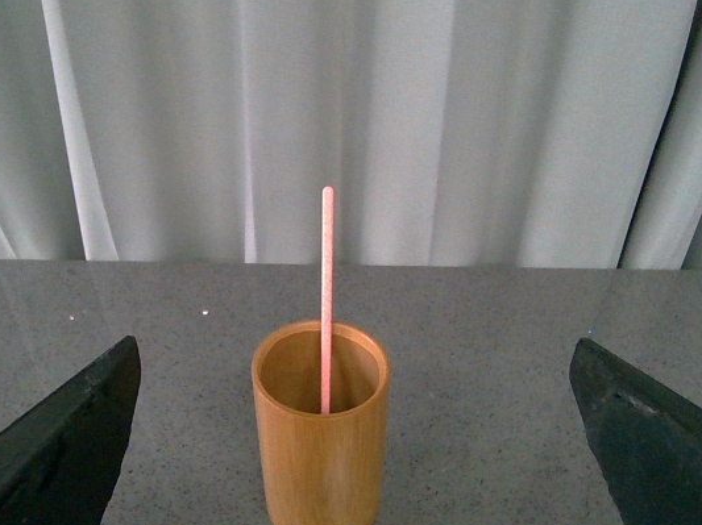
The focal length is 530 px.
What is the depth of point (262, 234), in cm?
63.5
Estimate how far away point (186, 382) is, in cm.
48.2
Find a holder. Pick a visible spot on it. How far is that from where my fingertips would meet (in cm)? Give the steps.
Where the fingertips would meet: at (343, 352), depth ~ 10.0 cm
Holder: at (322, 465), depth ~ 30.0 cm
Ahead = object depth - fingertip depth = 30.0 - 10.0 = 20.0 cm
Right of the fingertips ~ 0.3 cm
Down from the fingertips ~ 11.0 cm
Straight-line distance = sqrt(ahead**2 + right**2 + down**2) = sqrt(20.0**2 + 0.3**2 + 11.0**2) = 22.8 cm
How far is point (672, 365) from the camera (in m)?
0.497
